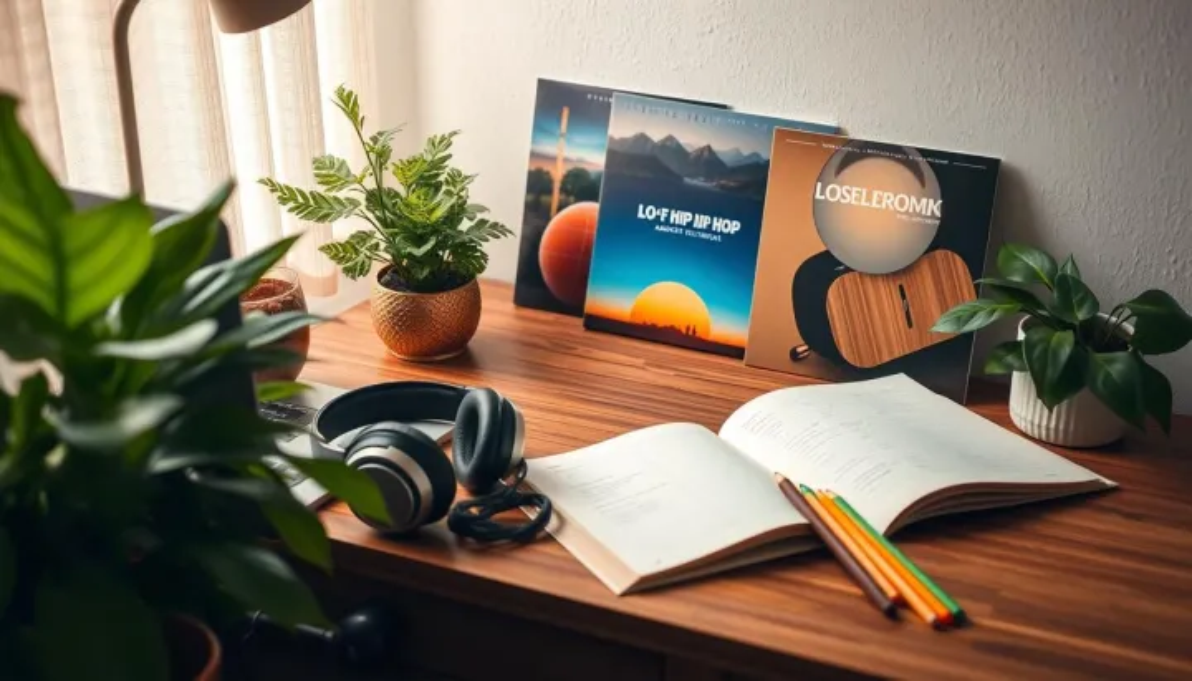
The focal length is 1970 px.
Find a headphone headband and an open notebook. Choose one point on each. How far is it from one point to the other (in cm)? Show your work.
Headphone headband: at (383, 410), depth ≈ 151.4 cm
Open notebook: at (800, 439), depth ≈ 146.1 cm
Offset in the image plane ≈ 31.5 cm
Depth offset = 151.4 − 146.1 = 5.3 cm
Distance = √(offset in the image plane² + depth offset²) = √(31.5² + 5.3²) = 31.9 cm
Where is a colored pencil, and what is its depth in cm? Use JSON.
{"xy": [838, 549], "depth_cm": 134.1}
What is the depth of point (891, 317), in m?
1.612
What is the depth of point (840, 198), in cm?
162.1
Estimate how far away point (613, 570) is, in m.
1.322
